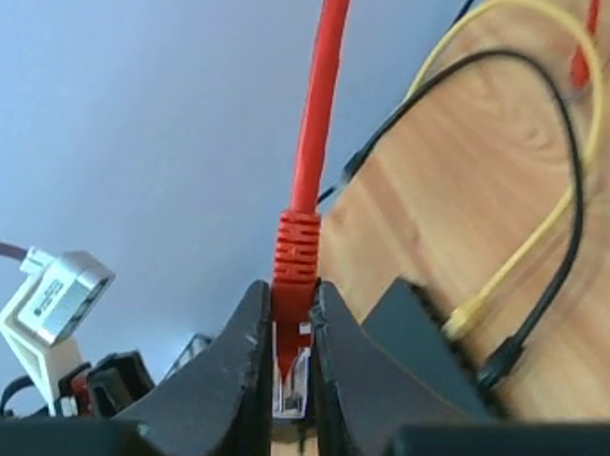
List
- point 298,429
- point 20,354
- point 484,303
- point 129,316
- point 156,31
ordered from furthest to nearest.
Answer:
point 129,316 > point 156,31 > point 298,429 > point 484,303 > point 20,354

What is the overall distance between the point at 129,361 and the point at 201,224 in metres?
0.309

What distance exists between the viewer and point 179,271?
0.691m

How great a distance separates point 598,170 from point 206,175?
1.144ft

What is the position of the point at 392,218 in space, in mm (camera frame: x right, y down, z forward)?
(68, -7, 547)

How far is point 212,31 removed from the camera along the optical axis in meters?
0.562

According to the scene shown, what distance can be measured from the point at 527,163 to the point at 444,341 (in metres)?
0.128

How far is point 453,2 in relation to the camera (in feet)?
1.969

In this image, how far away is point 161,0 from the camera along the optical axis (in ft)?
1.762

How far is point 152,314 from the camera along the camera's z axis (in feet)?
2.342

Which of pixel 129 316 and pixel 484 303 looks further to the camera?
pixel 129 316

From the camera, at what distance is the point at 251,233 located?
0.688 metres

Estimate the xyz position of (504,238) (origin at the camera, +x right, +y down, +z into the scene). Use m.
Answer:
(0.127, 0.007, 0.447)

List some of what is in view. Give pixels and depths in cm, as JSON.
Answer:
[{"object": "red plug", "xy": [295, 255], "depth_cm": 13.3}]

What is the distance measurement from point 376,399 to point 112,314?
64.6cm

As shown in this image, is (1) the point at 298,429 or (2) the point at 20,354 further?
(1) the point at 298,429

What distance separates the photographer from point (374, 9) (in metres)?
0.585

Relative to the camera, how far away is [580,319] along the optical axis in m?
0.383
